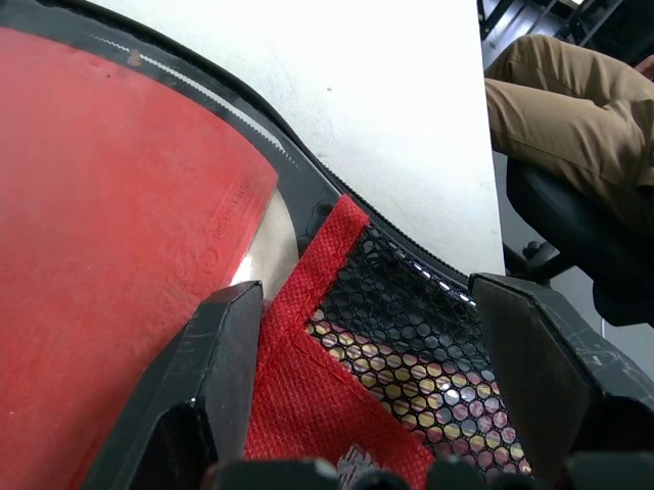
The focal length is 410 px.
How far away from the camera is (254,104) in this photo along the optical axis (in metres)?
0.142

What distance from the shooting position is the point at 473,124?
8.28 inches

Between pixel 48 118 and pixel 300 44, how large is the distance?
0.385 ft

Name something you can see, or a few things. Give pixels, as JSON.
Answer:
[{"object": "black office chair", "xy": [573, 234]}]

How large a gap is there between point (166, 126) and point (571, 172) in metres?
0.740

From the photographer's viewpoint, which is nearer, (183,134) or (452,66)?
(183,134)

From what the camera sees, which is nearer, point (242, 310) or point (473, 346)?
point (242, 310)

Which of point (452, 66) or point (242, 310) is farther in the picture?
point (452, 66)

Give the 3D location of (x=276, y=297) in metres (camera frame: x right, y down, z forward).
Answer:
(-0.013, 0.013, 0.106)

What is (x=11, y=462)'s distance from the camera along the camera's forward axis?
7.2 centimetres

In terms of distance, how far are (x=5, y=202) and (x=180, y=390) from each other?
0.071 metres

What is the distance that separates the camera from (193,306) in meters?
0.100

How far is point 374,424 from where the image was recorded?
100mm

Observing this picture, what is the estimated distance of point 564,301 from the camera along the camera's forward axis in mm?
76

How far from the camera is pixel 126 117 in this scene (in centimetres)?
11.6

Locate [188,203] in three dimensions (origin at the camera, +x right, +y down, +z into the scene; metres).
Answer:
(-0.039, -0.012, 0.112)

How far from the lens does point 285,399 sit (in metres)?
0.098

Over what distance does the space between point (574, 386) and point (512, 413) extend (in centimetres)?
2.3
